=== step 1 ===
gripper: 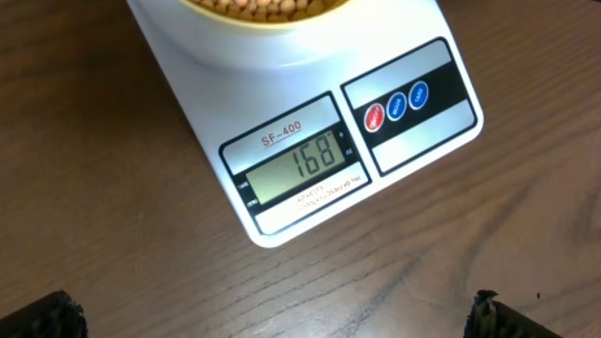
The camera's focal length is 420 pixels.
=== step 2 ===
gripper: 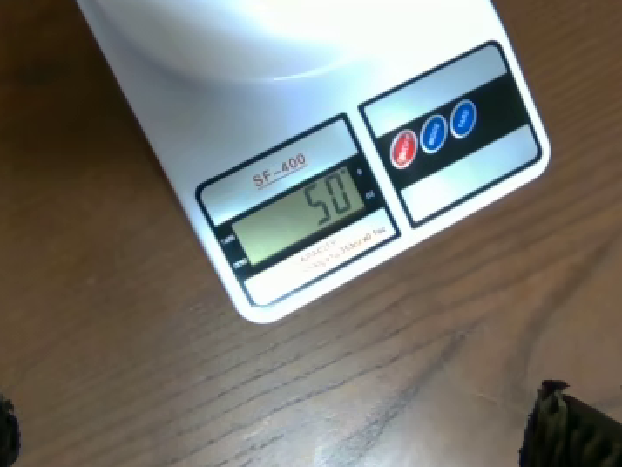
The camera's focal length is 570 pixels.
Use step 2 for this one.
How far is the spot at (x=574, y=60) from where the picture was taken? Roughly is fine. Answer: about 269 millimetres
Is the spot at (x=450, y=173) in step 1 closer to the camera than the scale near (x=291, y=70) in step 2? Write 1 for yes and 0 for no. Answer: 0
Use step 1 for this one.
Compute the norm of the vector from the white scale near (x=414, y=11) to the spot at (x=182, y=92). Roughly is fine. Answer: about 134 millimetres
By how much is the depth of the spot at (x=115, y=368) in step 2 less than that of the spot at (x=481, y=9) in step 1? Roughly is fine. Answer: 41 millimetres
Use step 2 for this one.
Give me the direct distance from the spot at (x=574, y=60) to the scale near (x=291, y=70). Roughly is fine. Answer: about 146 millimetres
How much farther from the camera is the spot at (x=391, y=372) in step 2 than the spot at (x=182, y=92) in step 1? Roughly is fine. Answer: 39 millimetres
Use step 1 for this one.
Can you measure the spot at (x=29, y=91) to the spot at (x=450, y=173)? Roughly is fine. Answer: about 244 millimetres
